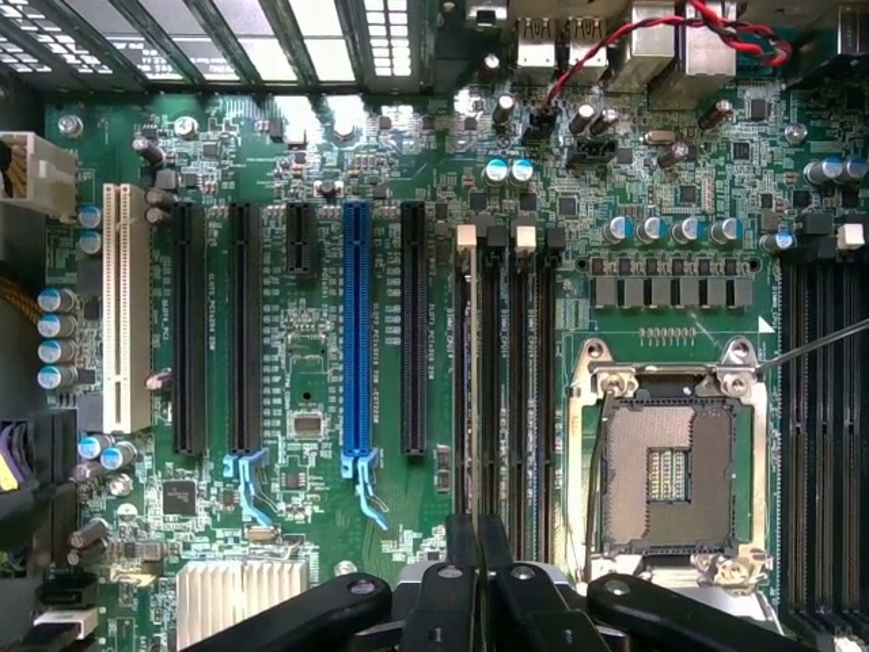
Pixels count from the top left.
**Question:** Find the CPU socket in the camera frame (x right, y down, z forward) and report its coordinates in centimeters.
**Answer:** (9.0, 5.1, 20.1)

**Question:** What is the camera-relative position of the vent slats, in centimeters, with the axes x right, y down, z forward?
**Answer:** (-1.2, -9.0, 16.2)

